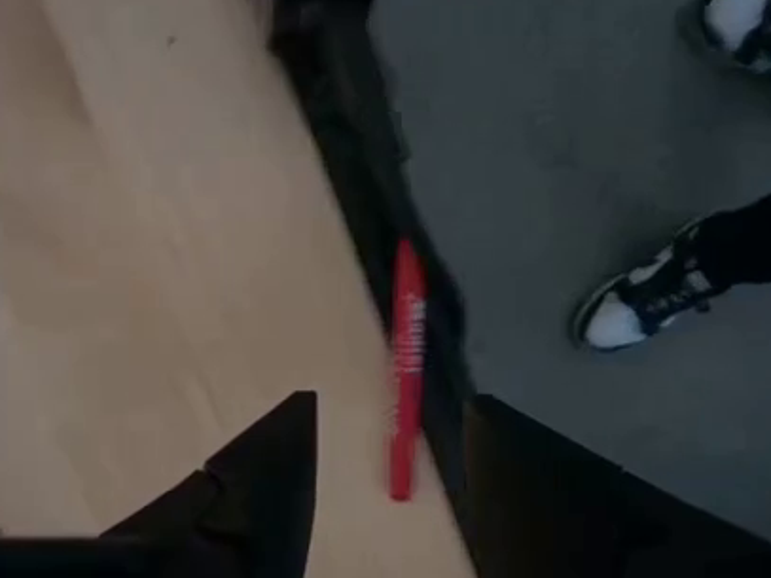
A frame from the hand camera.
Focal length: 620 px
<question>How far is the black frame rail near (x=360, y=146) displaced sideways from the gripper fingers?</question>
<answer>With respect to the gripper tips, the lateral displacement of the black frame rail near (x=360, y=146) is 0.2 inches left.</answer>
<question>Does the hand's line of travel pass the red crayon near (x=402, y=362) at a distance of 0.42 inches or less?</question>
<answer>no</answer>
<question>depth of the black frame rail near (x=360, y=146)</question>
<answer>Measured from the camera, the black frame rail near (x=360, y=146) is 7.3 inches away.</answer>
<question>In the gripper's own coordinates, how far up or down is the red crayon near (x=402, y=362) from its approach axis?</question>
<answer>For the arm to point straight at the red crayon near (x=402, y=362), its up/down shift in the gripper's frame is 0.9 inches down.</answer>
